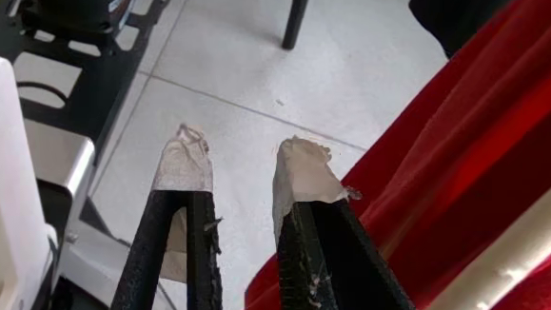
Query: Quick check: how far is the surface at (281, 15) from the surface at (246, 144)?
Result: 37.9 centimeters.
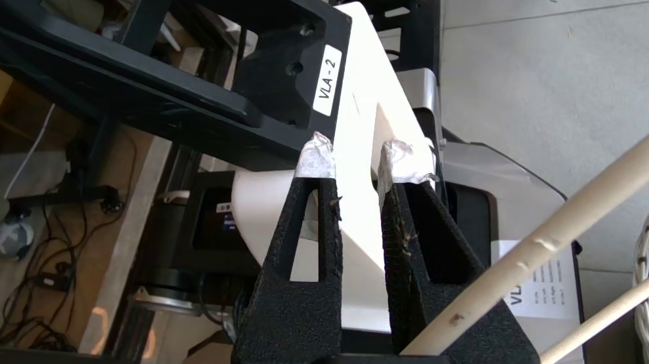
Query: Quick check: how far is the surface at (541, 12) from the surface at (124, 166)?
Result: 124.4 centimeters.
